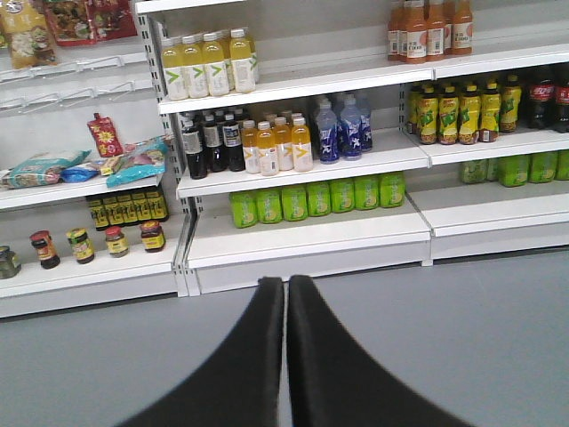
I'd like the distance from the camera to the point at (284, 314). In metres, please. Use a full sentence. Relative to the camera, the point at (284, 314) sits at a depth of 0.10 m.
How far from the point at (201, 141) is the grey floor seen at (462, 330) in metres? Use a full sentence. A straight line from the grey floor seen at (462, 330) to the point at (201, 141) would be 1.06 m long.
Please report the distance between the lens and the point at (29, 41). In metres, please. Use a full sentence. The estimated depth of the point at (29, 41) from the camera is 1.57 m.
Which is at less depth: the point at (420, 183) or the point at (201, 141)? Use a full sentence. The nearer to the camera, of the point at (420, 183) and the point at (201, 141), is the point at (201, 141).
